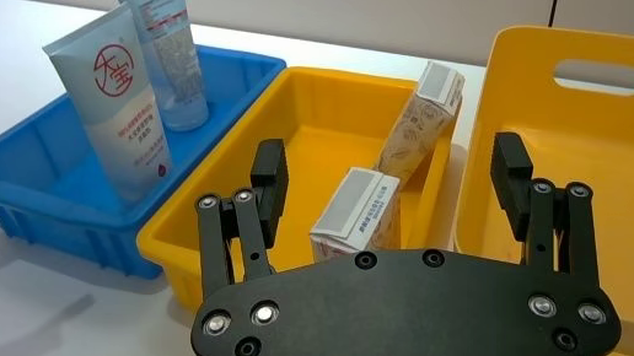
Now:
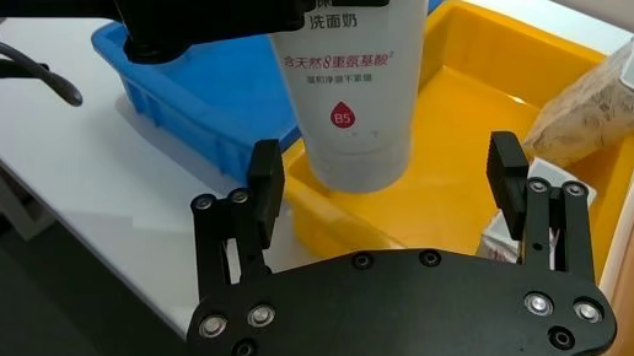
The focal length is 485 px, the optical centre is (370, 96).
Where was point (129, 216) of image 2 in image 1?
[8, 334]
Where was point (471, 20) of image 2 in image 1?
[308, 80]
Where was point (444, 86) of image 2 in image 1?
[303, 142]
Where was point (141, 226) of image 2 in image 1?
[22, 339]
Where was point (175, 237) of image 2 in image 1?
[59, 338]
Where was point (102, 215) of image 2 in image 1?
out of view
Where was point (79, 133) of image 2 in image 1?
out of view
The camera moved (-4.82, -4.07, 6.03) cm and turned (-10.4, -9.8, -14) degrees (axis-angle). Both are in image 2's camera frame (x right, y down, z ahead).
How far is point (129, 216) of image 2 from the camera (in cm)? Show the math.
Same point in image 1: (8, 334)
Lens distortion: small
With the camera's turn undone = (8, 334) rotated by (10.4, 9.8, 14) degrees = (108, 146)
Disparity in y = 146 - 216 = -70 px
Pixels from centre = 146 - 96 = 50 px
Depth = (focal length * move down - pixels from centre * move ahead) / disparity = (485 * (-4.07) - 50 * 6.03) / (-70) = (-1973.95 - 301.5) / (-70) = -2275.45 / (-70) = 32.5 cm
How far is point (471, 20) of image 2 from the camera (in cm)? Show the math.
Same point in image 1: (308, 80)
Lens distortion: small
With the camera's turn undone = (308, 80) rotated by (10.4, 9.8, 14) degrees = (407, -13)
Disparity in x = 407 - 471 = -64 px
Pixels from centre = 407 - 370 = 37 px
Depth = (focal length * move right - pixels from centre * move ahead) / disparity = (485 * (-4.82) - 37 * 6.03) / (-64) = (-2337.7 - 223.11) / (-64) = -2560.81 / (-64) = 40.0 cm
